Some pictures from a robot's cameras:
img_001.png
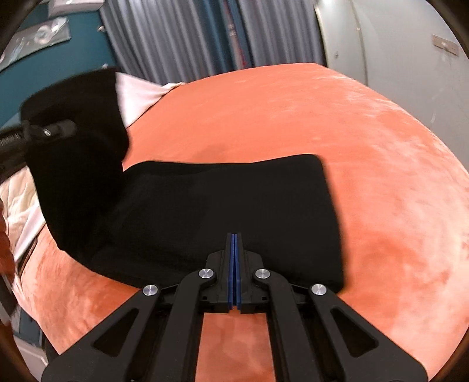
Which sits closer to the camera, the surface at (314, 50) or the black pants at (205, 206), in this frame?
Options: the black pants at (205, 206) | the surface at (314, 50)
the black pants at (205, 206)
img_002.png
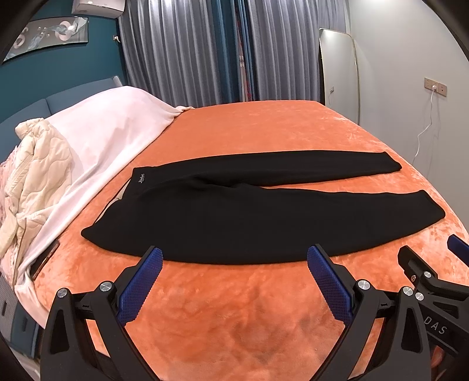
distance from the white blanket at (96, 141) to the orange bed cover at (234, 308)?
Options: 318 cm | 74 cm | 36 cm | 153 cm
74 cm
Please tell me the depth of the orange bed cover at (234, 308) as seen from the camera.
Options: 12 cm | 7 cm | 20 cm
20 cm
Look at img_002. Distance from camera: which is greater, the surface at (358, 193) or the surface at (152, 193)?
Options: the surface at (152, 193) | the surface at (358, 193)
the surface at (152, 193)
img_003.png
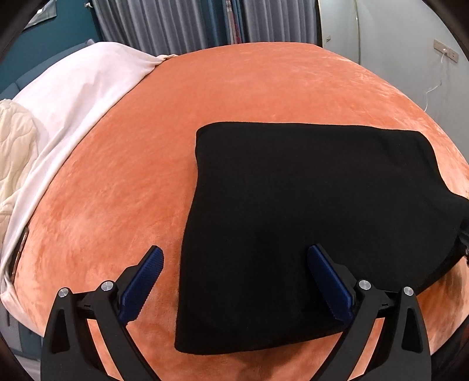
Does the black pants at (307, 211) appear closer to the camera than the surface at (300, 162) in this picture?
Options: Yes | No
Yes
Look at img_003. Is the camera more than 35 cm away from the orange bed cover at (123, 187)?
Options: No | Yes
No
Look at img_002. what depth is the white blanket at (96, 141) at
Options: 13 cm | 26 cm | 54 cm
54 cm
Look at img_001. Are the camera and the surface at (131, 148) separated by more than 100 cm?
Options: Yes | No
No
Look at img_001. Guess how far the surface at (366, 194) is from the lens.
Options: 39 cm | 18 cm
18 cm
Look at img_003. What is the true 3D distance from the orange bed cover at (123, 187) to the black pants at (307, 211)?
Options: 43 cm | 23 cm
23 cm
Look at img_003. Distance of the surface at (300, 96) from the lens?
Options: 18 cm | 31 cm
31 cm
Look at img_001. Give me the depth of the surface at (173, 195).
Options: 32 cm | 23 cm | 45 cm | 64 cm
23 cm
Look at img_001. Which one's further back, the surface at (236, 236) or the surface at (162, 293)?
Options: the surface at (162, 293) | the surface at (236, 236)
the surface at (236, 236)
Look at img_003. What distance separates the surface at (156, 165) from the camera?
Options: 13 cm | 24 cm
24 cm
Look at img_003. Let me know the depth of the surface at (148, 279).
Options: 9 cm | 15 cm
9 cm
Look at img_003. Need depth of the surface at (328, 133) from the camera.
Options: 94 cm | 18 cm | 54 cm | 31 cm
18 cm
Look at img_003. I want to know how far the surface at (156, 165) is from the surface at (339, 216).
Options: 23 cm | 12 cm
23 cm
